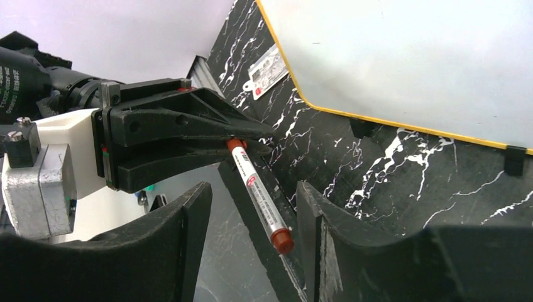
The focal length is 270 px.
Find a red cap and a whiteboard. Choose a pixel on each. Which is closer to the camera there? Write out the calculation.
Red cap: at (280, 237), depth ≈ 12.8 cm
Whiteboard: at (412, 64), depth ≈ 24.2 cm
Compare the depths: 12.8 < 24.2
Answer: red cap
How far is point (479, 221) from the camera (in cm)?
26.6
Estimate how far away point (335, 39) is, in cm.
28.3
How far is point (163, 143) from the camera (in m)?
0.212
